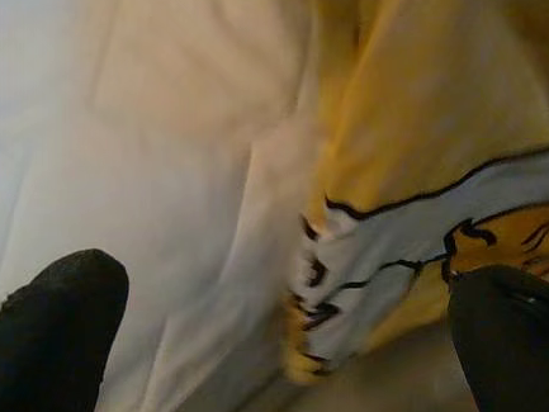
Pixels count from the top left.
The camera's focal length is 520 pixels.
The depth at point (91, 129) is 28 cm.
The camera sees point (256, 93) at a depth of 29 cm.
The distance from point (184, 24) to point (72, 195) is 12 cm.
